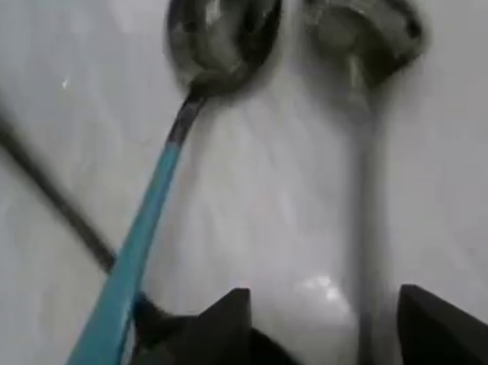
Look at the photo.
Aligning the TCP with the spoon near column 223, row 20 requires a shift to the left.
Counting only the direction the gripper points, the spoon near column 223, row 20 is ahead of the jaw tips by 5.3 cm.
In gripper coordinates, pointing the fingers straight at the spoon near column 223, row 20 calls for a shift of 2.7 cm to the left and 7.0 cm up.
